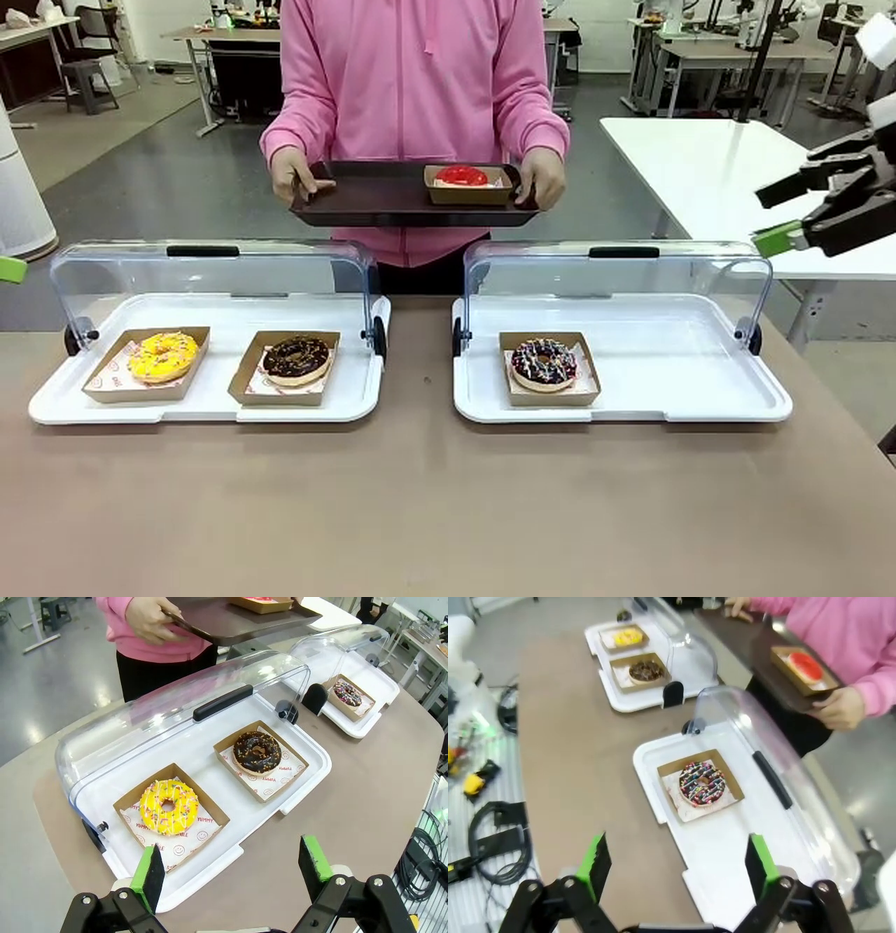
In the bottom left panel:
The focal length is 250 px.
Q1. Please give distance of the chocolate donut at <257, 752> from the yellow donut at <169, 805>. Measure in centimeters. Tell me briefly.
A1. 19.3 cm or so.

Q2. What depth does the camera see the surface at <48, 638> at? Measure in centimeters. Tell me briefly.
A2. 219.4 cm.

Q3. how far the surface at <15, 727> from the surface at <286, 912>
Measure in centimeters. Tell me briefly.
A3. About 222.5 cm apart.

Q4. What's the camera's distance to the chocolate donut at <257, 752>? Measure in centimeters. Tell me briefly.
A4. It's 47.9 cm away.

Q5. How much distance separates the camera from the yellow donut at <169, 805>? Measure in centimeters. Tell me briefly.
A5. Roughly 40.6 cm from the viewpoint.

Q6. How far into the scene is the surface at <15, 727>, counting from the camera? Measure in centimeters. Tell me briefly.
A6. Depth: 154.4 cm.

